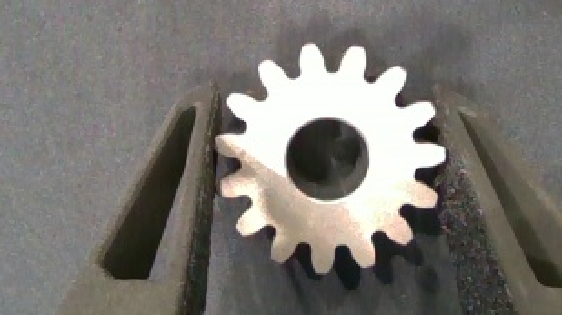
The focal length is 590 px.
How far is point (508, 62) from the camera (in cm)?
12.8
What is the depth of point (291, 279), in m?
0.134
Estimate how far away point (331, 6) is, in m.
0.128
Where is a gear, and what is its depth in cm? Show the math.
Position in the image: (331, 199)
Edges: (323, 57), (338, 244)
Span in the image = sqrt((338 - 323)^2 + (244 - 57)^2) = 188 px
Physical span: about 3.7 cm
Distance = focal length * physical span / span in the image = 590 * 3.7 / 188 = 11.6 cm
